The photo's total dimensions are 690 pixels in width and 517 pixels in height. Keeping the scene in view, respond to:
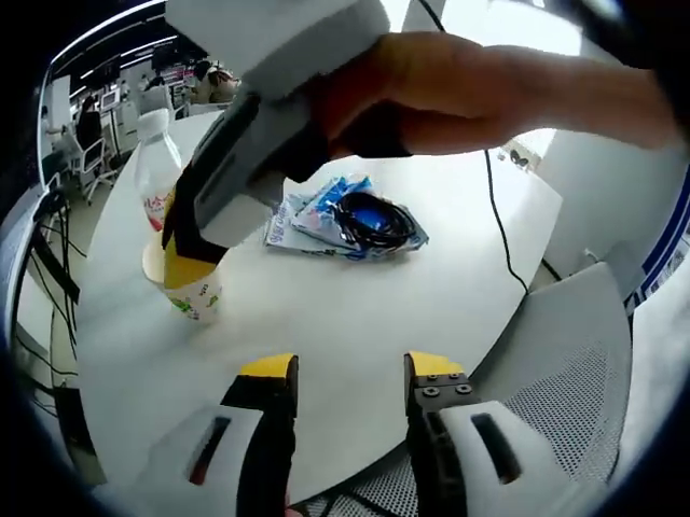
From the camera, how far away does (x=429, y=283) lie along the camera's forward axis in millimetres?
272

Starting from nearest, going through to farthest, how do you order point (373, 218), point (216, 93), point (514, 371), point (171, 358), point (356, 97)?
1. point (356, 97)
2. point (171, 358)
3. point (514, 371)
4. point (373, 218)
5. point (216, 93)

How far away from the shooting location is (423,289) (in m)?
0.264

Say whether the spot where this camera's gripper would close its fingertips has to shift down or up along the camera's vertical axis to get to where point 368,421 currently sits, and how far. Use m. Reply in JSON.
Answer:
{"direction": "down", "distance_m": 0.087}

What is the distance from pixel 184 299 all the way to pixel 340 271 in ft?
0.548

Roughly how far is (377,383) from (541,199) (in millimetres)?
1142

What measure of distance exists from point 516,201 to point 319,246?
695mm

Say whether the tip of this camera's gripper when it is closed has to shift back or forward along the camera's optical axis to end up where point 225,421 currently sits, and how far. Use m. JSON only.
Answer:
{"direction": "back", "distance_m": 0.076}

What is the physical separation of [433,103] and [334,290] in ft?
0.656

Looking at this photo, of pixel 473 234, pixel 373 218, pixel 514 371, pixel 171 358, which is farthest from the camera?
pixel 473 234

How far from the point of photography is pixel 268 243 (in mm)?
249

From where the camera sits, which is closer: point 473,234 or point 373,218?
point 373,218

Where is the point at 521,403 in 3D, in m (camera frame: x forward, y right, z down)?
(0.158, 0.188, 0.163)

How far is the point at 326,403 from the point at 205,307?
0.129m

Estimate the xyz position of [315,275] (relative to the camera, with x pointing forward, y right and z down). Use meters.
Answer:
(0.247, -0.040, 0.020)

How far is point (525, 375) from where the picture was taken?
0.188 m

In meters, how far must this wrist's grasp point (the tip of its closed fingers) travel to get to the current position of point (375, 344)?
0.091

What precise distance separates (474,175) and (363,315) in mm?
669

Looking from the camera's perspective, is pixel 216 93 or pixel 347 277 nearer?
pixel 347 277

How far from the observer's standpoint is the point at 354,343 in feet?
0.663

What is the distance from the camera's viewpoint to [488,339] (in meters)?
0.227

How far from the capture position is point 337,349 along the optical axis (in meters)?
0.194

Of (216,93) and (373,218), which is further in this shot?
(216,93)

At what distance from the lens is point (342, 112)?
0.070 m

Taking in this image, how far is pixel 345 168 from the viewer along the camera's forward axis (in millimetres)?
446

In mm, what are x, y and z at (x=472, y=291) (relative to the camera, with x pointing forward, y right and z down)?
(278, 165, 48)

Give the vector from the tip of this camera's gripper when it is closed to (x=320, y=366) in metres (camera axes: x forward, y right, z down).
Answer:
(0.056, -0.025, 0.045)
